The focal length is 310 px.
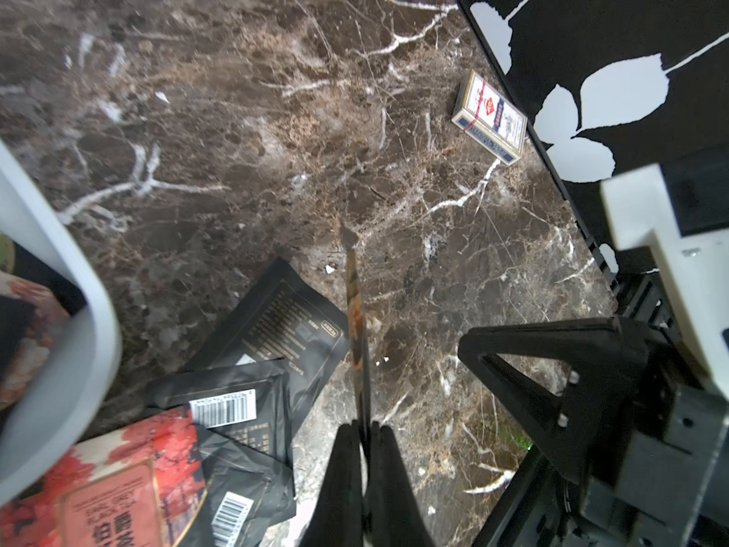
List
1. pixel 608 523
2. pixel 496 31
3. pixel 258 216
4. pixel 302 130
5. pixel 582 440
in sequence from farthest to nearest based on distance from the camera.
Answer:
pixel 496 31 > pixel 302 130 > pixel 258 216 > pixel 582 440 > pixel 608 523

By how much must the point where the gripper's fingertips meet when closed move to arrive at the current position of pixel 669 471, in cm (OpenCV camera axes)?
(10.3, 1.7, 0.8)

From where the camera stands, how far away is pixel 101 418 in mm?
166

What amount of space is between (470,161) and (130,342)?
322mm

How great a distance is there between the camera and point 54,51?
189mm

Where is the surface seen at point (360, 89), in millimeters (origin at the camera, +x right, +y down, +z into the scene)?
(-3, -160, 281)

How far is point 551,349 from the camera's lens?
0.477 feet

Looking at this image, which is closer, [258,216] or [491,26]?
[258,216]

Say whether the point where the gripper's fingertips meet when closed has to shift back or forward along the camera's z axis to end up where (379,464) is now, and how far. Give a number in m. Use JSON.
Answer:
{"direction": "back", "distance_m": 0.021}

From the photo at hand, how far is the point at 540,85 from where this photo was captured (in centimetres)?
42.0

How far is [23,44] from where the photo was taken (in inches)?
7.21

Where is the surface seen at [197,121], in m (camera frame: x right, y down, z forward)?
(-0.116, -0.099, 0.216)

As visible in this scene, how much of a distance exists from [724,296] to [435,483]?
20.7 centimetres

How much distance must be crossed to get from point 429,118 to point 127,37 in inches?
9.79

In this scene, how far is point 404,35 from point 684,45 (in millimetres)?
296

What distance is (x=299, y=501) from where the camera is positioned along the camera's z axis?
0.197 meters

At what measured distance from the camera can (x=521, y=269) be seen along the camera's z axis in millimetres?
325

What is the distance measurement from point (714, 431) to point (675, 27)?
0.414 m

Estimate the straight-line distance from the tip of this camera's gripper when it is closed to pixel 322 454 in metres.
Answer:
0.132

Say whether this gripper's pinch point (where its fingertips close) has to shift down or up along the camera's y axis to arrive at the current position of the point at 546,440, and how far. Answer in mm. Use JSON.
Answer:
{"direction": "down", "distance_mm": 26}

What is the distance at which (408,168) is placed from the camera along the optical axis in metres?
0.286

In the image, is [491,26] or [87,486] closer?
[87,486]

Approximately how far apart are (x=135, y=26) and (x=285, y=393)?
0.254 metres

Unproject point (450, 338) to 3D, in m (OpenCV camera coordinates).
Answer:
(0.076, 0.053, 0.269)

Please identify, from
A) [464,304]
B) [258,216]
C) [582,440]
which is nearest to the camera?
[582,440]

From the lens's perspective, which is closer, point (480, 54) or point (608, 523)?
point (608, 523)

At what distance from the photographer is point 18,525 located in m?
0.141
